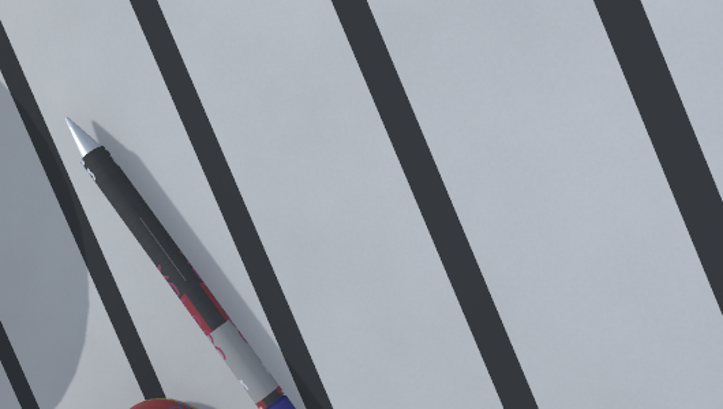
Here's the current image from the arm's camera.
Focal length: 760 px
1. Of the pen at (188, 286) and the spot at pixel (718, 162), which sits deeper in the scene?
The pen at (188, 286).
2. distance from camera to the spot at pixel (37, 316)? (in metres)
About 0.248 metres.
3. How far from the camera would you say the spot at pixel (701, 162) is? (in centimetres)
About 16.6 centimetres.
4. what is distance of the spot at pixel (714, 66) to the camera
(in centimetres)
About 16.2 centimetres.
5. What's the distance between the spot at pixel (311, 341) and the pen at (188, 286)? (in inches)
About 1.5 inches.
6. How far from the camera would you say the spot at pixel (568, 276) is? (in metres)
About 0.181 metres.
